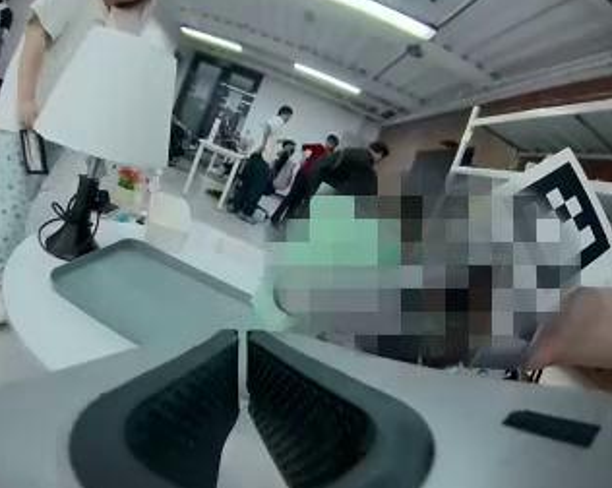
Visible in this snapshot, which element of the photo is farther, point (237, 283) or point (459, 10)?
point (459, 10)

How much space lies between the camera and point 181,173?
4.388 metres

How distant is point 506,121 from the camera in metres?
1.892

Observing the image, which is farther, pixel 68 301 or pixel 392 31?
pixel 392 31

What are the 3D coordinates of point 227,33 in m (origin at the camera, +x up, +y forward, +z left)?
(3.717, 4.207, 1.261)

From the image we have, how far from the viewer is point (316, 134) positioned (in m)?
5.006

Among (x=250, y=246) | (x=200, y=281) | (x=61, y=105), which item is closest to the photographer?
(x=61, y=105)

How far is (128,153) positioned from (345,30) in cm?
414.4

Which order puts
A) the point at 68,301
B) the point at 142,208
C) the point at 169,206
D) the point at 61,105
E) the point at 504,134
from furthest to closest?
the point at 504,134 > the point at 142,208 > the point at 169,206 > the point at 68,301 > the point at 61,105

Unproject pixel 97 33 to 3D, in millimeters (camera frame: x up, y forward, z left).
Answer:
(268, 251, 260)

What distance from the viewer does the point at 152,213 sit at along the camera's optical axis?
22.31 inches

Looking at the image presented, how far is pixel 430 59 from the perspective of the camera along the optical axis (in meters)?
3.174

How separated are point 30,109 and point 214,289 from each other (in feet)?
2.785

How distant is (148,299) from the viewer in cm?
41.3

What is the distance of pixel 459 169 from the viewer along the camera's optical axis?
2.297 metres

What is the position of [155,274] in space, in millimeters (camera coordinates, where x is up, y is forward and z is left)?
(-62, 484, 265)

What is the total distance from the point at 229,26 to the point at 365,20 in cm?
268.7

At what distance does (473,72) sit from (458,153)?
1.679m

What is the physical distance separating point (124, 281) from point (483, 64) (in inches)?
164.27

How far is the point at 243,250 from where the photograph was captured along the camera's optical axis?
4.905ft

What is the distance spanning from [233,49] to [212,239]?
474.4 cm

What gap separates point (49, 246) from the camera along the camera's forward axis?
358 mm

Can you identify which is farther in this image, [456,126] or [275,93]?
[275,93]
